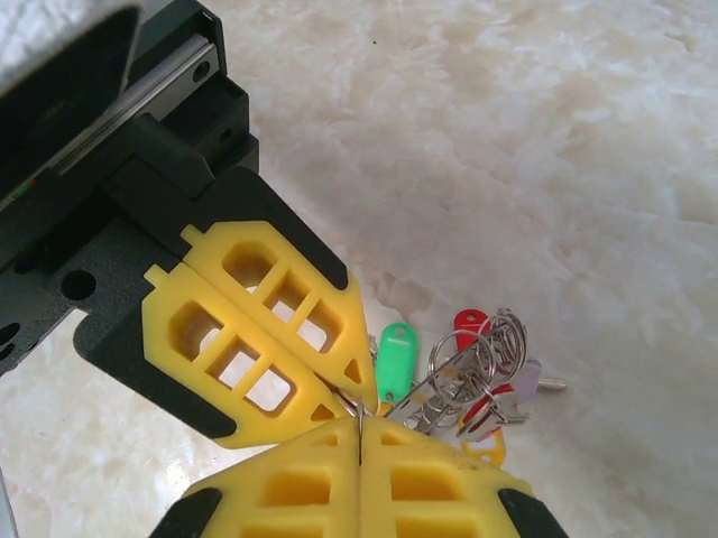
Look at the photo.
Q1. Say which is nearer to the lens: pixel (318, 367) or pixel (202, 470).
(A) pixel (318, 367)
(B) pixel (202, 470)
A1. A

Q2. Find the distance between pixel (514, 297) and the camera.
(A) 0.277 meters
(B) 0.603 meters
(C) 1.316 meters
A2. A

Q3. Along the viewing direction, how far away is pixel (175, 90)?
(A) 0.233 meters
(B) 0.054 meters
(C) 0.112 meters
(D) 0.484 meters
A3. C

Q4. Tell which is farther away: pixel (266, 124) or pixel (118, 66).
(A) pixel (266, 124)
(B) pixel (118, 66)
A4. A

Q5. What's the distance to pixel (116, 417) from the camera position?
(A) 0.441 meters
(B) 0.662 meters
(C) 0.293 meters
A5. C

Q6. Distance between pixel (514, 297) and pixel (118, 66) please
(A) 0.119 meters
(B) 0.251 meters
A6. B

